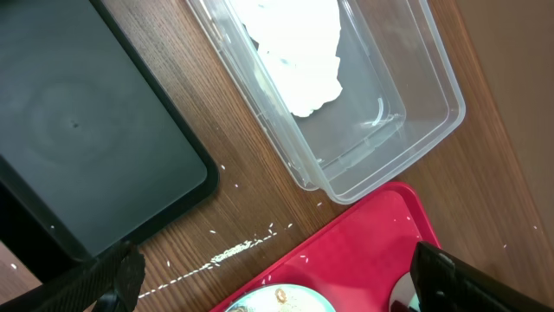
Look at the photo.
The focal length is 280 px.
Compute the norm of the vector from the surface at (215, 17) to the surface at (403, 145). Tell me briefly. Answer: 25.5 centimetres
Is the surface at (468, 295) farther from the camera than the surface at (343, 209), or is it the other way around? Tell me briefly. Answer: I'd go with the surface at (343, 209).
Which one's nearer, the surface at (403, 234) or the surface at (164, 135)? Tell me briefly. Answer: the surface at (164, 135)
